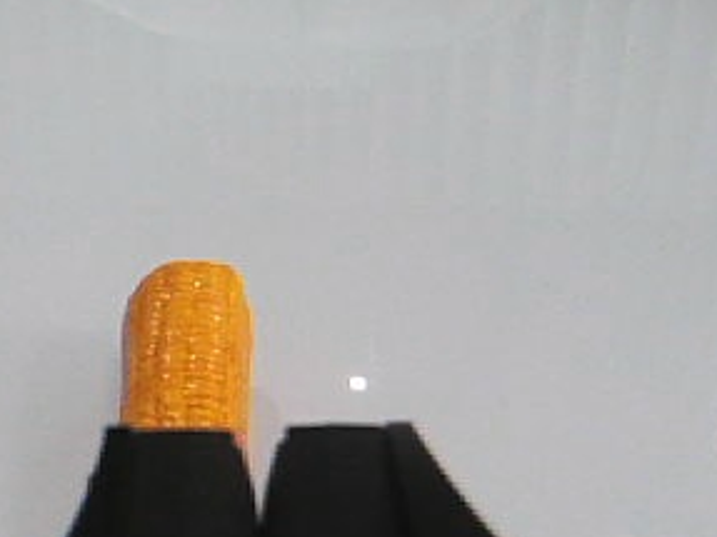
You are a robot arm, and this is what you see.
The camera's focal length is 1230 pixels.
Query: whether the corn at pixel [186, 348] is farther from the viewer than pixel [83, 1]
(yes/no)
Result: No
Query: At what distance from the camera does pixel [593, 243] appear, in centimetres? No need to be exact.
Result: 53 centimetres
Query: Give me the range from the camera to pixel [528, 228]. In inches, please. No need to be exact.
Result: 21 inches
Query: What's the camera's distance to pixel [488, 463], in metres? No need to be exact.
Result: 0.41 metres
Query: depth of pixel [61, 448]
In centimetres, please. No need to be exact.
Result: 40 centimetres
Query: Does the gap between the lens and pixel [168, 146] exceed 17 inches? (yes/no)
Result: Yes
